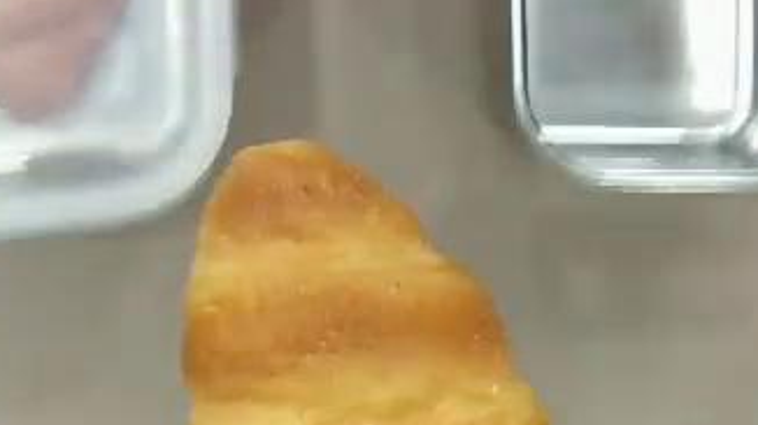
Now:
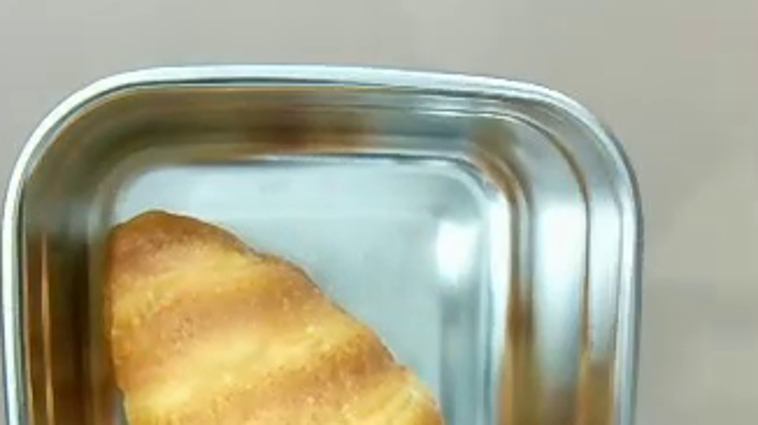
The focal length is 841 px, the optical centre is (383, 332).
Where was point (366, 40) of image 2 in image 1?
out of view
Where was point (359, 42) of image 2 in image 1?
out of view
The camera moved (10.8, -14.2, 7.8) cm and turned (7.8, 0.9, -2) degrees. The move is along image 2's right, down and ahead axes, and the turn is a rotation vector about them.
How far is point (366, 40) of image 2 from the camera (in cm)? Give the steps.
Match in image 1: out of view, so can't triangulate
Depth: about 20.7 cm
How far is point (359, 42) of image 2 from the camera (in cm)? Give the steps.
Match in image 1: out of view, so can't triangulate
Depth: about 20.6 cm
